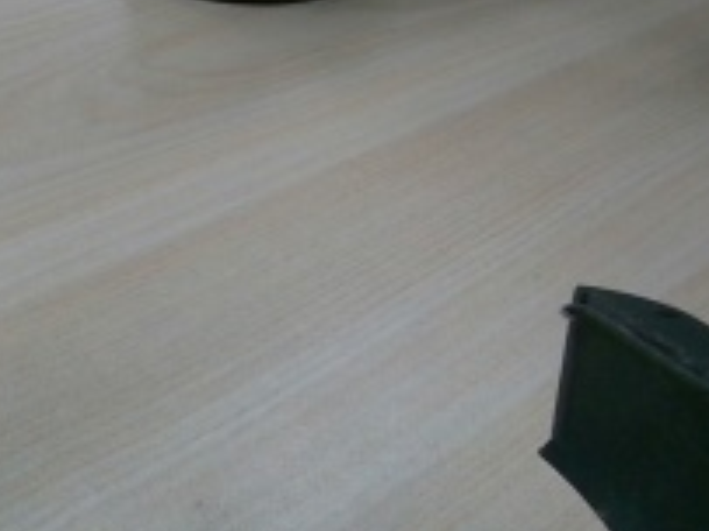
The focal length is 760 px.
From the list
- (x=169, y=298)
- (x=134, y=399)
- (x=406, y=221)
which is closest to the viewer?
(x=134, y=399)

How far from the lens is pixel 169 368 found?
15.8 cm

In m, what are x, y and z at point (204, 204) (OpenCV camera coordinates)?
(-0.040, -0.016, 0.195)

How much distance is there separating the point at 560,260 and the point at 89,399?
12.3 centimetres

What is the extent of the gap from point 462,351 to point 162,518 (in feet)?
0.255

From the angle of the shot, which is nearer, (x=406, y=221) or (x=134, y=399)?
(x=134, y=399)

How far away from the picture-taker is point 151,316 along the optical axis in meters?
0.167

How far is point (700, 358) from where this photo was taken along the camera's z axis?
84 millimetres

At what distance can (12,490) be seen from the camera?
0.132 metres

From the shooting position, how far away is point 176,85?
0.229m

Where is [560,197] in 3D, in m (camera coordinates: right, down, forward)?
(0.055, -0.019, 0.224)

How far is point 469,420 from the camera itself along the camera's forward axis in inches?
6.52

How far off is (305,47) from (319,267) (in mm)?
102

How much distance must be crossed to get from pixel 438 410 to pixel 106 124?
12.2 centimetres

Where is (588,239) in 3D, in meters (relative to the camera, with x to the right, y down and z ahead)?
(0.060, -0.007, 0.214)

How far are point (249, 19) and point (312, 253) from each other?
0.373 ft

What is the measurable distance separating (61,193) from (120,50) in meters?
0.071

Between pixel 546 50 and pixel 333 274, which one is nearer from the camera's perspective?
pixel 333 274

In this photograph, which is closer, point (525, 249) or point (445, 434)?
point (445, 434)

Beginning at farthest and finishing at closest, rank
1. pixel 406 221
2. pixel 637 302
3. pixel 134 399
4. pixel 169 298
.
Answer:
1. pixel 406 221
2. pixel 169 298
3. pixel 134 399
4. pixel 637 302

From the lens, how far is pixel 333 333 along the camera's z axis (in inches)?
6.86

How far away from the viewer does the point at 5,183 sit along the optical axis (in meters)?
0.186

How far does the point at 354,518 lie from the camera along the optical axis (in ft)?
0.473
